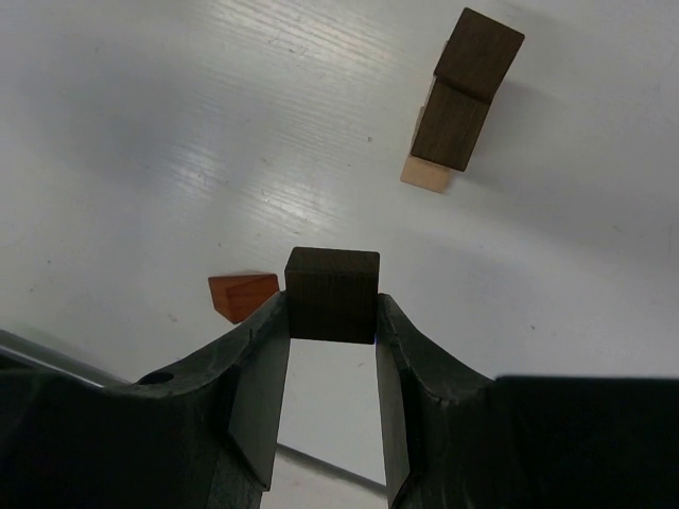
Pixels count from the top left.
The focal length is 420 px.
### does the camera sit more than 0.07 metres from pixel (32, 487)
no

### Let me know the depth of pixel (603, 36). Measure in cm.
25.1 centimetres

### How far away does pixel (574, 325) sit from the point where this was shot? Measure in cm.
30.7 centimetres

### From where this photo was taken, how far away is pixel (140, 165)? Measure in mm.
318 millimetres

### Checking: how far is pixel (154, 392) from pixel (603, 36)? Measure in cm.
30.4 centimetres

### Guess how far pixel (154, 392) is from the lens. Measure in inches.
2.5 inches

